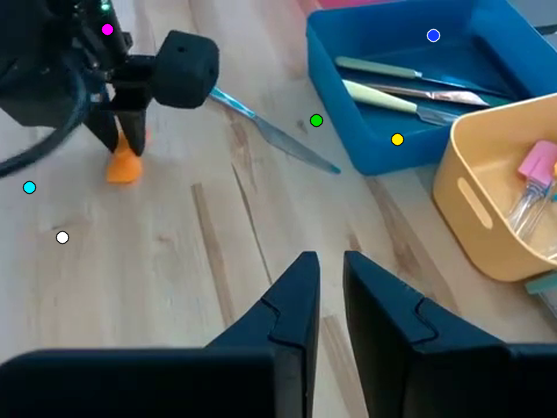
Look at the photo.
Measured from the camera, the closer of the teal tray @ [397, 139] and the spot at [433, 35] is the teal tray @ [397, 139].
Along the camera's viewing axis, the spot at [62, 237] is 33 centimeters out.
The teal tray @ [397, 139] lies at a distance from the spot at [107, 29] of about 24 centimeters.
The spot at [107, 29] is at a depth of 28 centimeters.
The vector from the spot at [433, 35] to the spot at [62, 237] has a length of 47 centimeters.
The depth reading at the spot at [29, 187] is 35 centimeters.
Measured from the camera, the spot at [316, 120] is 41 centimeters away.
